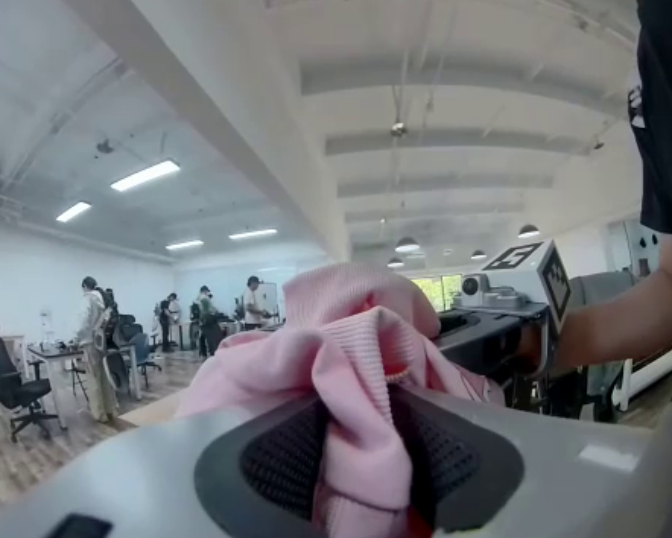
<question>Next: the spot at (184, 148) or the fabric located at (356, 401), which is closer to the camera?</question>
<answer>The fabric located at (356, 401) sits closer.</answer>
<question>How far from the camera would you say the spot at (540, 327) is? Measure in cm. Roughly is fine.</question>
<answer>It's 14 centimeters away.</answer>
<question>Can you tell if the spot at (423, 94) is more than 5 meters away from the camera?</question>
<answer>nope</answer>
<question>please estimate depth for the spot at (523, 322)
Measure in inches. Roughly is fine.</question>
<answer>The camera is 5 inches from the spot at (523, 322).</answer>
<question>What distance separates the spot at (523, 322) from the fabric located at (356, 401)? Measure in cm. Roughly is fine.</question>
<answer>It comes to 14 centimeters.</answer>
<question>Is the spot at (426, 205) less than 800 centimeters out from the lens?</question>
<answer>yep</answer>
